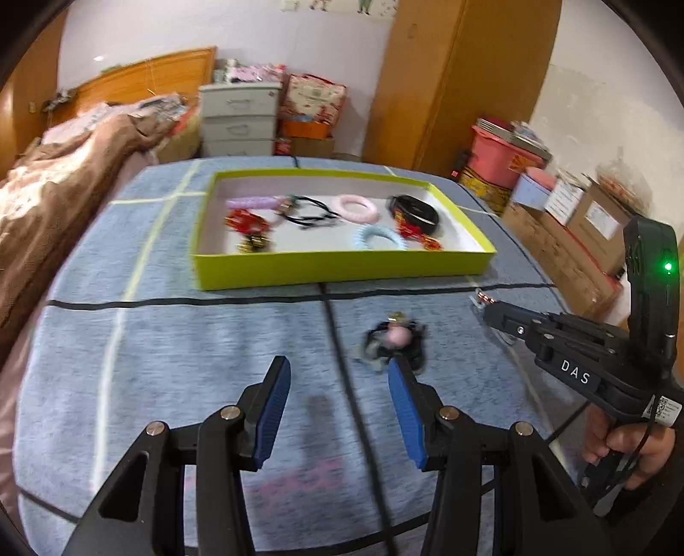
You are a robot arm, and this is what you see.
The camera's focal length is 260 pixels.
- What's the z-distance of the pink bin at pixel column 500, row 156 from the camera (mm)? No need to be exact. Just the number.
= 802
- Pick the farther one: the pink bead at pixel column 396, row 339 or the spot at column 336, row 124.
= spot at column 336, row 124
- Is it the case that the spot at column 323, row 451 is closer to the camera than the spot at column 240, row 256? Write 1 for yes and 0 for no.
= 1
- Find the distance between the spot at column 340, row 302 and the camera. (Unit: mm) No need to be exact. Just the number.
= 193
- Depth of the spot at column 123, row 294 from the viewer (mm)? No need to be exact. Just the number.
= 154
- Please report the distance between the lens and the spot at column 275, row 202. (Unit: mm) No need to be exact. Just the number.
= 246
